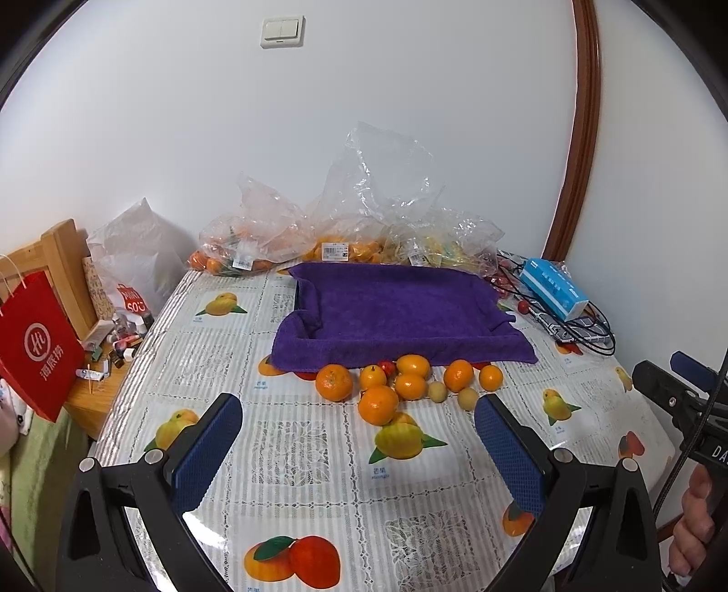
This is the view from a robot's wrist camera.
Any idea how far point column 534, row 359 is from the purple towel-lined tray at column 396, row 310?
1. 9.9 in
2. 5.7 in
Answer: 1.
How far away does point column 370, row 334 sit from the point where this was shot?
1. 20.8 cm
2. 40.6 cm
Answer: 2.
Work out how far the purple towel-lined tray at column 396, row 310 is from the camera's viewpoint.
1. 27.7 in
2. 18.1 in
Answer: 2.
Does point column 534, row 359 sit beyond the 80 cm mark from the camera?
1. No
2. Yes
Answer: 1.
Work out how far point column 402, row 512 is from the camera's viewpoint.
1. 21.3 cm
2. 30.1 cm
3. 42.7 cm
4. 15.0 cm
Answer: 1.
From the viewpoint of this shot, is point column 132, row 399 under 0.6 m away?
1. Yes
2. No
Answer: 1.
